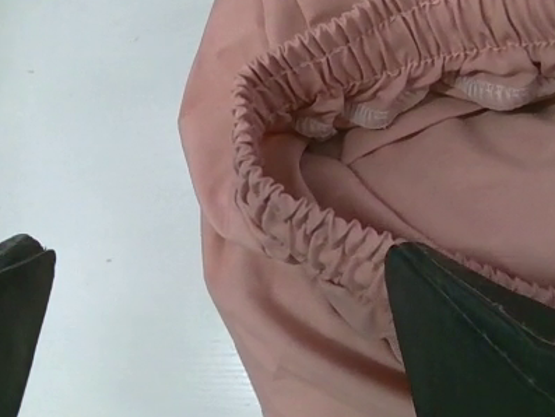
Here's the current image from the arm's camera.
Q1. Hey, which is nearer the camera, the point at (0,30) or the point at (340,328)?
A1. the point at (340,328)

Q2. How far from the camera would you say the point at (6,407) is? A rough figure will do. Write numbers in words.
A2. twelve centimetres

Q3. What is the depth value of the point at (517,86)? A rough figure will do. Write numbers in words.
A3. eighteen centimetres

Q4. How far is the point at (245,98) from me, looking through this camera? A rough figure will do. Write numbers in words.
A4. eighteen centimetres

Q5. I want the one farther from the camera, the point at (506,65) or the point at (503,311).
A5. the point at (506,65)

